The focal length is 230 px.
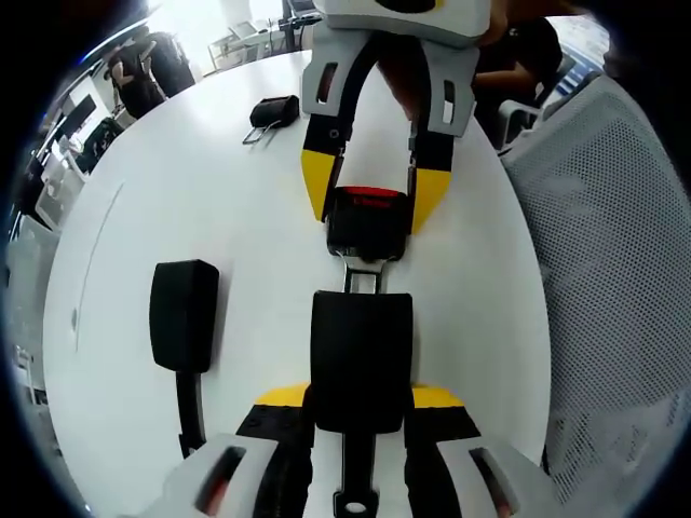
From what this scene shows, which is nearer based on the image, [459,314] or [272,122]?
[459,314]

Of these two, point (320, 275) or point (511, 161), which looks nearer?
point (320, 275)

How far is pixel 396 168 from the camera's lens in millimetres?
178

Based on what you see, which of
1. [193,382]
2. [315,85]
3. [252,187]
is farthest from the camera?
[252,187]

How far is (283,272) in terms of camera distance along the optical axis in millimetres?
148

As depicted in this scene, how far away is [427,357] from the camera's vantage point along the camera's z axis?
0.422ft

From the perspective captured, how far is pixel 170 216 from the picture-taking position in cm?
17.0

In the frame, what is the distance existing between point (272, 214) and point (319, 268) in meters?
0.061

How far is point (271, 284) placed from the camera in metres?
0.145

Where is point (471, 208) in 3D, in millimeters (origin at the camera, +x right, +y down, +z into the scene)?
(93, -55, 164)

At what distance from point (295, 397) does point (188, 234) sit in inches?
6.65

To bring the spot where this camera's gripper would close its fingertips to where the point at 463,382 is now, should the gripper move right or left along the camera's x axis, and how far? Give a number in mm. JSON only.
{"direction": "right", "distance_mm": 64}

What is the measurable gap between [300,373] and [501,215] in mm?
196

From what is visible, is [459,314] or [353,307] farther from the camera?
[459,314]

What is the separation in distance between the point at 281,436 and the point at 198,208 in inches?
7.96

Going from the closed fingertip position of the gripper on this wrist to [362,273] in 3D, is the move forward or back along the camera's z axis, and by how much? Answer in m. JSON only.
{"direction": "forward", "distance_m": 0.028}

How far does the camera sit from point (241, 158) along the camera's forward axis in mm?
191

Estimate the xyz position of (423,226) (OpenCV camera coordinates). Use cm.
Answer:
(4.9, -3.6, 15.8)

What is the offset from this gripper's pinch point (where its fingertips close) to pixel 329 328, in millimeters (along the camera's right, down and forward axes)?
(-16, -35, -15)

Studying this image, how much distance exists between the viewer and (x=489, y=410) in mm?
114

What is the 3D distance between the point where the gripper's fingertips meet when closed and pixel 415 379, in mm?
33

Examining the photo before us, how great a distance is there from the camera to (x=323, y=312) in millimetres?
109

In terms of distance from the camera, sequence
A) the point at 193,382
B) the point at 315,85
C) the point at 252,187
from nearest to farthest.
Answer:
the point at 315,85 < the point at 193,382 < the point at 252,187

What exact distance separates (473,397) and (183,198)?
1.006ft

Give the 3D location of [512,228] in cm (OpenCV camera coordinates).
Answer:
(13.1, -4.0, 15.8)

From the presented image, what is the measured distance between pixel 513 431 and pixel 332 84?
9.83 inches

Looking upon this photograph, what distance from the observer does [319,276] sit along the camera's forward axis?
0.146 meters
